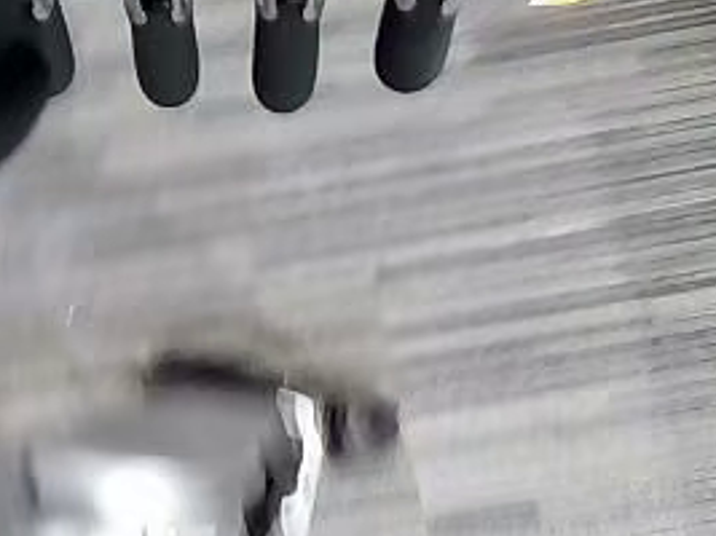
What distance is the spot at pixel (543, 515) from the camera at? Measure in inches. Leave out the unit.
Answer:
26.9
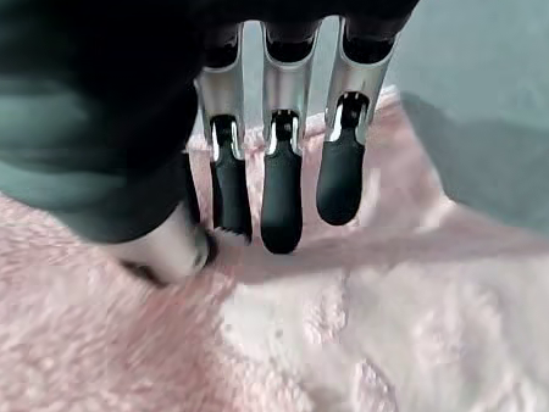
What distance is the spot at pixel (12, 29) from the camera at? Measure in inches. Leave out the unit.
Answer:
1.6
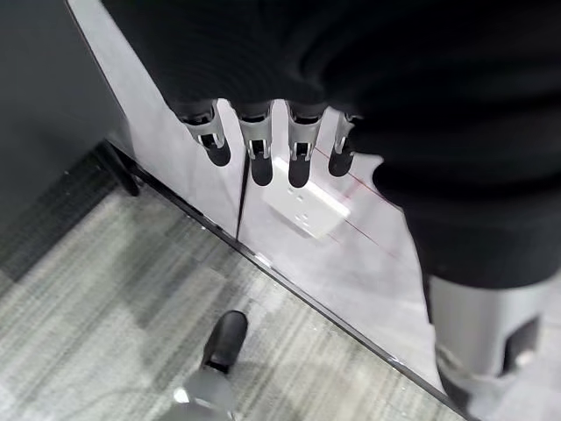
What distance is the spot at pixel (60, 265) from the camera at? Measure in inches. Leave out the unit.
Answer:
23.1
